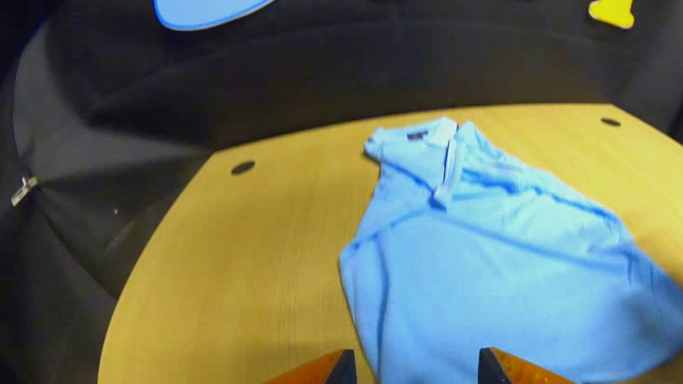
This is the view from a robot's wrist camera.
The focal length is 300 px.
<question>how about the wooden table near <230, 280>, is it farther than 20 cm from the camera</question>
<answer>yes</answer>
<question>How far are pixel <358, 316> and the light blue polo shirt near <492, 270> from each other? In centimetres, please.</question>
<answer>About 13.5 cm apart.</answer>
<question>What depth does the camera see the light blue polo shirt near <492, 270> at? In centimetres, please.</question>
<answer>Depth: 24.6 cm.</answer>
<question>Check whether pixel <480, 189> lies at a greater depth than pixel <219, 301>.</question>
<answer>yes</answer>
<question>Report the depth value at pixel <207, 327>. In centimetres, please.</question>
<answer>Depth: 27.2 cm.</answer>
